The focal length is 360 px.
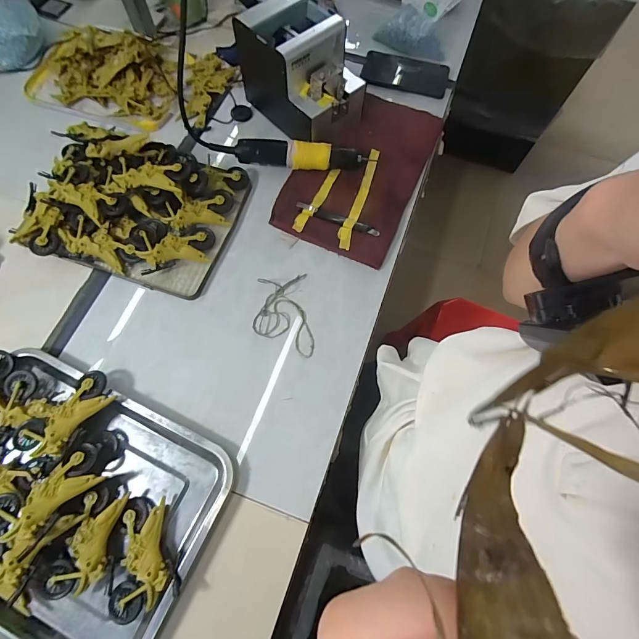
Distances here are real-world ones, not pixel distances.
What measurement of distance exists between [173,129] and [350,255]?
39.8 centimetres

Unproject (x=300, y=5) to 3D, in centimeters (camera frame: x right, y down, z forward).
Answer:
(-3.0, -48.8, 55.5)

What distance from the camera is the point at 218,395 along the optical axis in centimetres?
49.7

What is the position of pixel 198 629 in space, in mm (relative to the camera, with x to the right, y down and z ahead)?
(-134, 344, 397)

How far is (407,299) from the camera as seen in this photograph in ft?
4.919

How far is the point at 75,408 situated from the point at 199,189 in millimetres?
349

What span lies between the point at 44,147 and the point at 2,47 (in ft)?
0.754

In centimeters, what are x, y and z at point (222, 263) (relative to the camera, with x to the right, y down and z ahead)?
(-14.9, -8.6, 55.0)

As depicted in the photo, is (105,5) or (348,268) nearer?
(348,268)

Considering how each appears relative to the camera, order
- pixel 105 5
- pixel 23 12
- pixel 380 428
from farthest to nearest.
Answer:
pixel 105 5, pixel 23 12, pixel 380 428

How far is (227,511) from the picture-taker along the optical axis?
1.421 ft

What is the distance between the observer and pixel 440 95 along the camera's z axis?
70.5 cm

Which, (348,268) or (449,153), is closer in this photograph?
(348,268)

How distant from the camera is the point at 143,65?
649 mm

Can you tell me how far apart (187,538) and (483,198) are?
160.9 cm

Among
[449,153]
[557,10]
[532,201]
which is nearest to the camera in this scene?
[532,201]

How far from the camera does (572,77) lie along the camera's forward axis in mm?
1207

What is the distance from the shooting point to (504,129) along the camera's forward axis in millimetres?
1422

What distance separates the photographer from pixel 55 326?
1.680 feet

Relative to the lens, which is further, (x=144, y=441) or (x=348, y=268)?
(x=348, y=268)

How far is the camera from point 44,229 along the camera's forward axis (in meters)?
0.523

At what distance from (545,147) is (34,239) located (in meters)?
1.952

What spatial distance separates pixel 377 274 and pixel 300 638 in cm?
50.7
